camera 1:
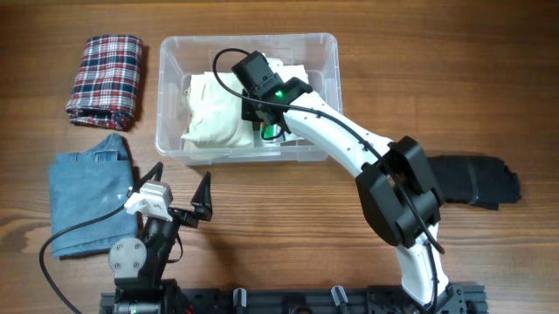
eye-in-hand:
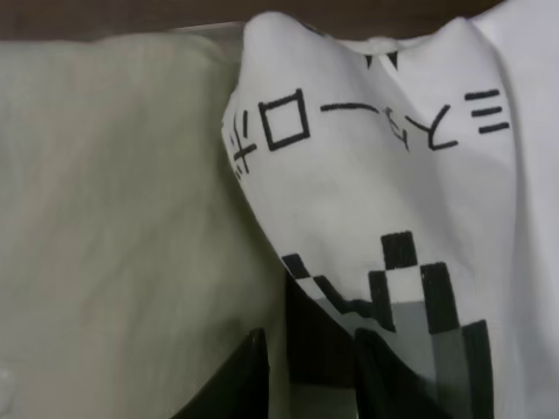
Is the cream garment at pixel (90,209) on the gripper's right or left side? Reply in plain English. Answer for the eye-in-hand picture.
Relative to the end effector, the cream garment at pixel (90,209) falls on the left.

